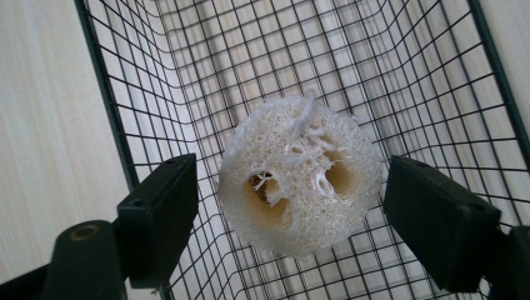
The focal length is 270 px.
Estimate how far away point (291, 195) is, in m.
0.101
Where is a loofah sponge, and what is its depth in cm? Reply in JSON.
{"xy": [300, 171], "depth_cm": 9.8}
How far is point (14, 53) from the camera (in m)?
0.203
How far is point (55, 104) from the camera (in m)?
0.199
